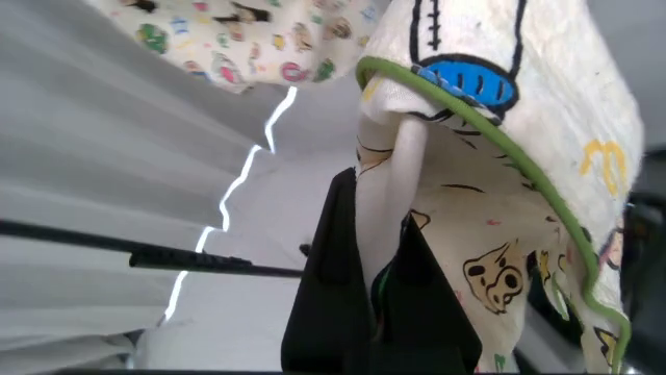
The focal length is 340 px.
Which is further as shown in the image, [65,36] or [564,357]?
[65,36]

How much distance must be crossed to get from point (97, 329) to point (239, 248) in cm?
61.2

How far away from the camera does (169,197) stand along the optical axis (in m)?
1.34

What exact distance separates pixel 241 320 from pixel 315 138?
79.4 centimetres

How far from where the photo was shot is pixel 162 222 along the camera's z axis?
4.406 feet

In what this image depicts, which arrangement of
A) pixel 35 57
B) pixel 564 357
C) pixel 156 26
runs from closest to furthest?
1. pixel 156 26
2. pixel 564 357
3. pixel 35 57

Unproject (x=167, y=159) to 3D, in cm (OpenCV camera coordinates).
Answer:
(-62.1, -11.2, 126.7)

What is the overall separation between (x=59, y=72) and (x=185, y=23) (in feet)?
2.05

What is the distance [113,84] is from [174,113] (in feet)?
0.70

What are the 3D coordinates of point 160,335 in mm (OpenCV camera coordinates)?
(-781, 668, 1528)

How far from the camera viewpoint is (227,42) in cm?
56.6

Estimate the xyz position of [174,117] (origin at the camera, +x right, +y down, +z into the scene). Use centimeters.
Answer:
(-56.6, -26.0, 120.6)

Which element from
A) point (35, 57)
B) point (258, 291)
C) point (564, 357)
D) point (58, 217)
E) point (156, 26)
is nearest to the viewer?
point (156, 26)

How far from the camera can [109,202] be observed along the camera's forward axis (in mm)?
1163

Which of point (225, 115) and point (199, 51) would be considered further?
point (225, 115)

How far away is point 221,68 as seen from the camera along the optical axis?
58.4 centimetres

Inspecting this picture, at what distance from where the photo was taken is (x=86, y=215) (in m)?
1.12

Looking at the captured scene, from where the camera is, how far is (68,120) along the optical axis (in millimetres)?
971

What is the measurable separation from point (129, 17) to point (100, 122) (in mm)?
666

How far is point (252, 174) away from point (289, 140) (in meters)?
0.23

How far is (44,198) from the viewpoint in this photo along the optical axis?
39.79 inches

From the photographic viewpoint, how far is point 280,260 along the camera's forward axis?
4.377 ft

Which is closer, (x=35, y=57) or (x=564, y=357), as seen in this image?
(x=564, y=357)
